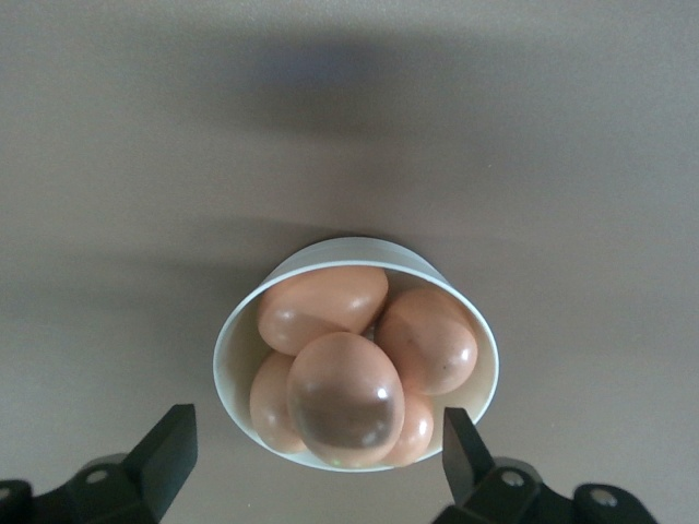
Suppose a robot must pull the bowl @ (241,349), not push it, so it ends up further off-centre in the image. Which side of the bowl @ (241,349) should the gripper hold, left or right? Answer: left
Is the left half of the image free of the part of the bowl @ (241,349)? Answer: no
